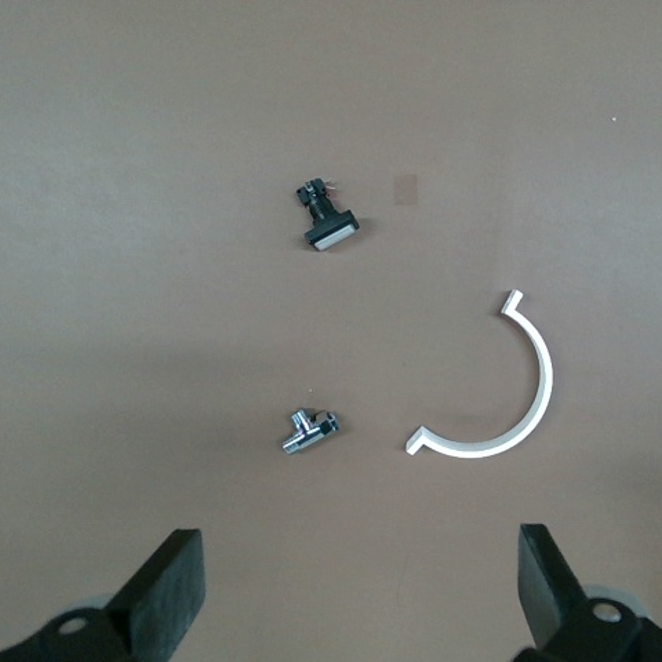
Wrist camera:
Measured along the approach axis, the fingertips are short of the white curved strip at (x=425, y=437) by 37.0 cm.
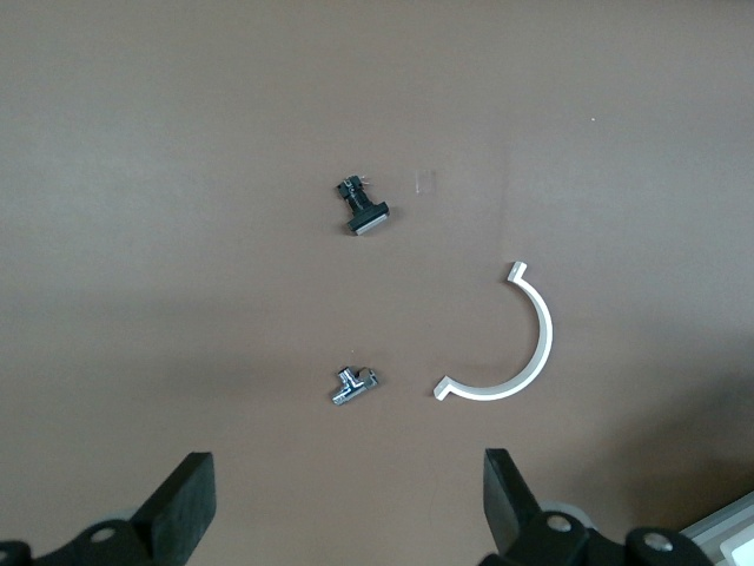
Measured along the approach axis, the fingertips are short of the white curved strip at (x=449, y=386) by 38.7 cm.
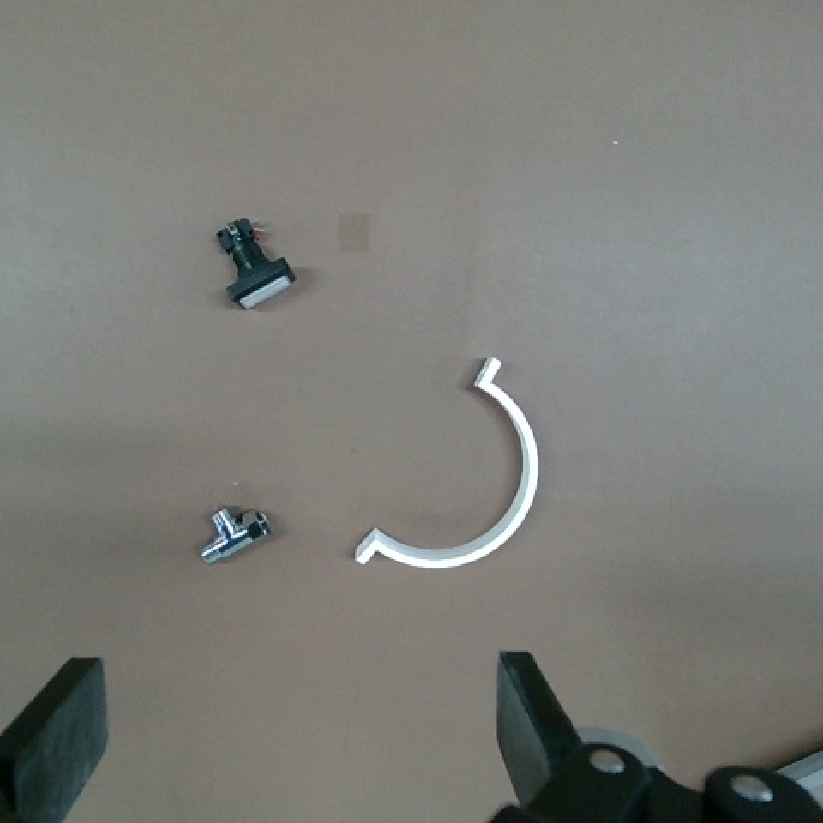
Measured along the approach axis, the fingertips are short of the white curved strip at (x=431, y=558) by 36.9 cm.
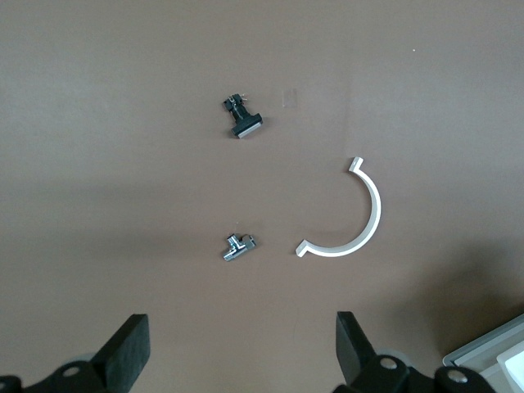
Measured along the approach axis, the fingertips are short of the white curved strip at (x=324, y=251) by 38.0 cm.
